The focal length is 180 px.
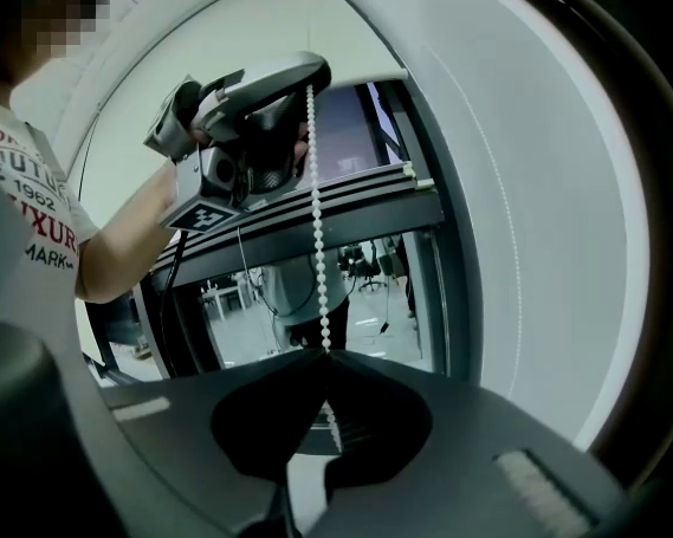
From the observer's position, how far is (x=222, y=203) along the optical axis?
0.124 metres

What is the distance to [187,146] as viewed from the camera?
0.319 ft

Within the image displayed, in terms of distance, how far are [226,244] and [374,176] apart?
35.5 centimetres

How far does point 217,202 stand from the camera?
0.119 m

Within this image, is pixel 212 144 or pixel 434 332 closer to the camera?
pixel 212 144

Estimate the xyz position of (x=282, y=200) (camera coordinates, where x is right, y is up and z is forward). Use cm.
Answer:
(-11.2, 14.2, 34.4)

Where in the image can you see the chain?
(316, 200)

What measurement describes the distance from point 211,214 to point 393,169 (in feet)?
1.047

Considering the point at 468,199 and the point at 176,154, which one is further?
the point at 468,199

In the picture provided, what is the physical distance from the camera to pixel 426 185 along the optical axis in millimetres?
300

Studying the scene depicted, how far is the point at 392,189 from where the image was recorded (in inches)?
12.22

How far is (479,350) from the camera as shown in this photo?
0.285 m

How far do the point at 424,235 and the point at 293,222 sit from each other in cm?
32.4

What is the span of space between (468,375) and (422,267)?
0.292 meters

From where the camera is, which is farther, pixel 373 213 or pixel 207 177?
pixel 373 213

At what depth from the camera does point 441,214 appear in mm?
316

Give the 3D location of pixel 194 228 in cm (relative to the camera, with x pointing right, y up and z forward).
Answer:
(-13.4, 3.8, 13.9)

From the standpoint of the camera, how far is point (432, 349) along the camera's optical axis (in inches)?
19.64
